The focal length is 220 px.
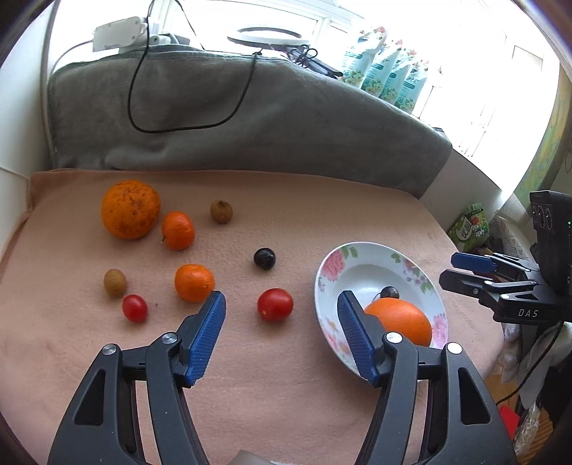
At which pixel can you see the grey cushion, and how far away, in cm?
(250, 118), 26.7 cm

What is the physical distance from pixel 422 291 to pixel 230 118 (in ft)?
1.126

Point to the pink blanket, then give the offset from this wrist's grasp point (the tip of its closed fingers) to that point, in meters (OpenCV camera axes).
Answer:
(286, 393), offset (0.004, 0.093, 0.017)

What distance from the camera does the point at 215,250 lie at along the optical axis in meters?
0.237

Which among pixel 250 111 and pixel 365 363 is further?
pixel 250 111

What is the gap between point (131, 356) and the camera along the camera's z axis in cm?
6.2

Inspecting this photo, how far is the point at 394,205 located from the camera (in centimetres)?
42.2

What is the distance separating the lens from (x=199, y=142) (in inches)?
10.66

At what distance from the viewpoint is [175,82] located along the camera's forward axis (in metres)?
0.202

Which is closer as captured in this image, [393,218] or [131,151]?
[131,151]

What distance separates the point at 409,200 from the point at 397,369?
0.506 m

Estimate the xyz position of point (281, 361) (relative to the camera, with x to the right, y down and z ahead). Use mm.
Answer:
(-1, 107, 169)

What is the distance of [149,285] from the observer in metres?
0.185

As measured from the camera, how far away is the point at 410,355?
60mm

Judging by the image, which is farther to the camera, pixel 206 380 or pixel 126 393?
pixel 206 380

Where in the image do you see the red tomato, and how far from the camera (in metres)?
[274, 304], 0.186 metres

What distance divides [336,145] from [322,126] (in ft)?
0.159

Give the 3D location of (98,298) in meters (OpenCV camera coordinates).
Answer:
(-0.179, 0.060, 0.153)

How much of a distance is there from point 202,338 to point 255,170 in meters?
0.299

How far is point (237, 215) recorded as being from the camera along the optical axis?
0.285 metres
